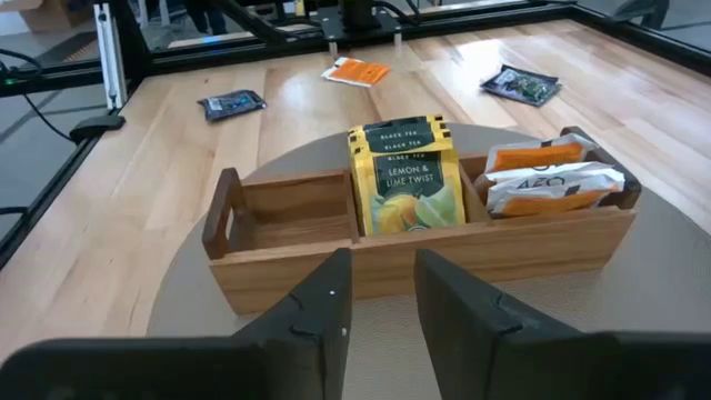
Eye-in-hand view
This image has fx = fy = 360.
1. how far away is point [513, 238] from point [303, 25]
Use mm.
About 637 millimetres
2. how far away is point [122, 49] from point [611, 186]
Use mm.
About 633 millimetres
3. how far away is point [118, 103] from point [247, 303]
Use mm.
About 423 millimetres
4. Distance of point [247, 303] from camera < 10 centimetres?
No
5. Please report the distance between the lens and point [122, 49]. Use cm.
About 54 centimetres
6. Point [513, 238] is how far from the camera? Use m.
About 0.20 metres
